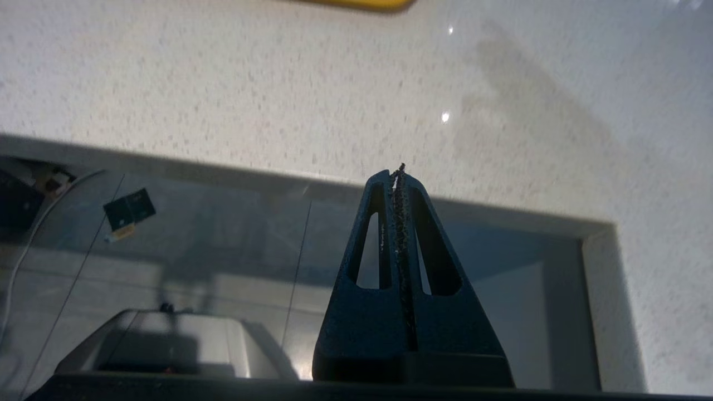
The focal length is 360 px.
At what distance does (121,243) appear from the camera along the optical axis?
1037mm

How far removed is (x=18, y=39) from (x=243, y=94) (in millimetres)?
182

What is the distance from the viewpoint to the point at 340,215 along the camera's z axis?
113.1cm

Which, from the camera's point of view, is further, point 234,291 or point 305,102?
point 234,291

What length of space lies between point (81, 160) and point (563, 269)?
0.420 metres

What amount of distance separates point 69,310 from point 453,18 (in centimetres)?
116.0

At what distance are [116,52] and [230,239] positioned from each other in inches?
33.35

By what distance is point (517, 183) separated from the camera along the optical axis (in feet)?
0.861

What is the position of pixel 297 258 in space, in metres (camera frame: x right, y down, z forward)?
(-0.182, 0.168, 1.068)

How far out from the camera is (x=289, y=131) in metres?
0.263

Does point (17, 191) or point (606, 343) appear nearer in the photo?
point (606, 343)

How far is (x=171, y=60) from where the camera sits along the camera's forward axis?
28.1cm

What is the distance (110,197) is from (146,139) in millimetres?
1033

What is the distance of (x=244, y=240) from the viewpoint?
107.5 centimetres

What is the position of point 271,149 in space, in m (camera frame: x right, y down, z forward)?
(-0.062, -0.037, 0.256)

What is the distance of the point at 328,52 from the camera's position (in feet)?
0.975

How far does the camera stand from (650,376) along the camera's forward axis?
216 mm

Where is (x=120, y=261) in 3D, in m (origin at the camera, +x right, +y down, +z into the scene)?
(-0.680, 0.171, 1.017)

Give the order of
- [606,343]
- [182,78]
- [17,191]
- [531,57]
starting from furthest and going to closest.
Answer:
[17,191]
[531,57]
[182,78]
[606,343]

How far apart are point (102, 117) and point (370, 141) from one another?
19.4cm

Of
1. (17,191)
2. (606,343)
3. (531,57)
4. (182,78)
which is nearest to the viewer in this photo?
(606,343)

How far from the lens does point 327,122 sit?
270 millimetres

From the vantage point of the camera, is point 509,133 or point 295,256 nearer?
point 509,133
